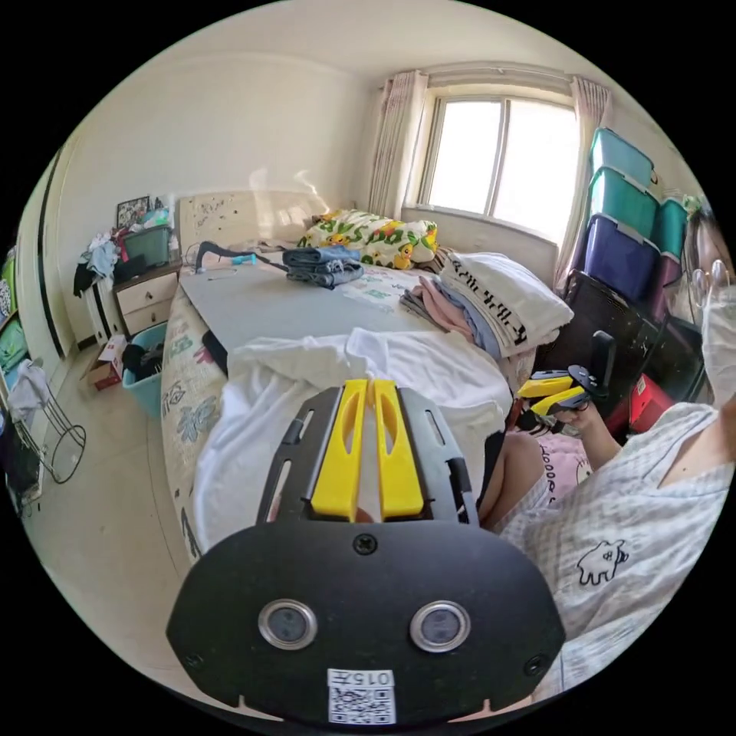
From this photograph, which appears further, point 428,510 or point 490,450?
point 490,450

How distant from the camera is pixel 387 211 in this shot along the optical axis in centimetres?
177.3

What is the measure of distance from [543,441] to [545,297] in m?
0.511

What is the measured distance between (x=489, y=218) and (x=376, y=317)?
170.0 cm

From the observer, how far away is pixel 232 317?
48.7 cm

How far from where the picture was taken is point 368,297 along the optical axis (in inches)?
30.00

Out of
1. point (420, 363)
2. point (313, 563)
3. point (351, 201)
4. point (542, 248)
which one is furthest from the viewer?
point (351, 201)

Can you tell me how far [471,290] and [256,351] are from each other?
0.588 metres

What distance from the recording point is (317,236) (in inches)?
57.21

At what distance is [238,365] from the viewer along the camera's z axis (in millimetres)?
332

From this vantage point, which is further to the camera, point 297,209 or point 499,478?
point 297,209

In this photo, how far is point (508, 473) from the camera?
0.470m

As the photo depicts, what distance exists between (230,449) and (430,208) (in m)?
2.306

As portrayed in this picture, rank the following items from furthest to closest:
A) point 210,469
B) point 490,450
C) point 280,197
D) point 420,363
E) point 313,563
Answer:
point 280,197 → point 420,363 → point 490,450 → point 210,469 → point 313,563

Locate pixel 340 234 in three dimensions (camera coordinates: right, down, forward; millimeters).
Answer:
(-237, -1085, 1430)

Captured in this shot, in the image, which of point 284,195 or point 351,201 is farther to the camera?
point 351,201

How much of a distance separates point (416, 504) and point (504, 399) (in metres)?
0.422

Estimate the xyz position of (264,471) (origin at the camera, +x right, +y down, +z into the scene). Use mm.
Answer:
(-113, 101, 201)

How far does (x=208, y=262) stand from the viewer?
111.0 cm

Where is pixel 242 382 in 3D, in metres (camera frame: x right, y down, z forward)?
(-0.200, 0.009, 0.302)

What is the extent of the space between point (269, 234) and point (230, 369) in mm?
2076

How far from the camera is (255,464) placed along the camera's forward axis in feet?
0.671

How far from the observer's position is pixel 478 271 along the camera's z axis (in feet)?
1.774
